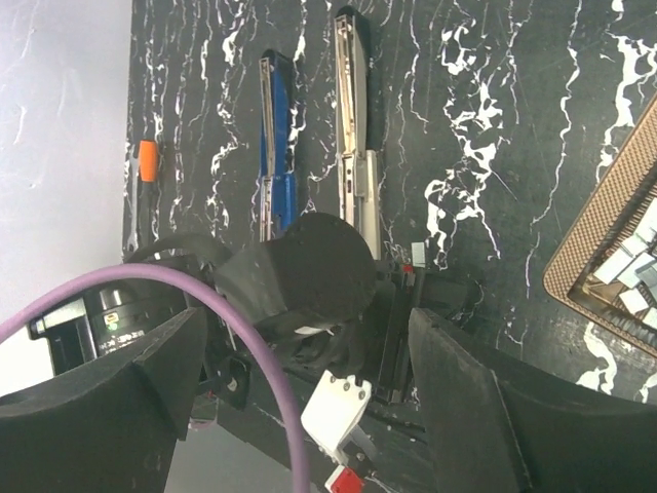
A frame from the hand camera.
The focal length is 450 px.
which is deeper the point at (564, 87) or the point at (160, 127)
The point at (160, 127)
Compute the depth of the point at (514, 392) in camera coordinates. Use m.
0.077 meters
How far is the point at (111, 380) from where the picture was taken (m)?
0.083 meters
